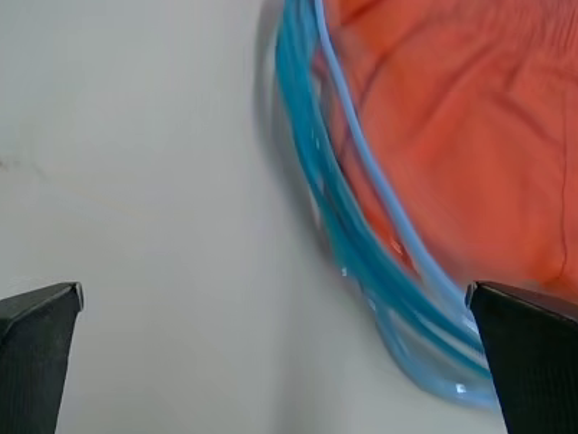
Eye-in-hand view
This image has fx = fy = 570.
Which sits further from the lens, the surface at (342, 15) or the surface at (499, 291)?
The surface at (342, 15)

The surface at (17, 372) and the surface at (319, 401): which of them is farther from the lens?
The surface at (319, 401)

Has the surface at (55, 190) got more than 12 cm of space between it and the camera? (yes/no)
Yes

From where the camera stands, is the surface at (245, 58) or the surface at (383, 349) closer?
The surface at (383, 349)

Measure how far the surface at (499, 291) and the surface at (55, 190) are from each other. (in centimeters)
17.7 cm

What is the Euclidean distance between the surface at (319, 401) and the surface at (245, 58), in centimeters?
18.0 cm

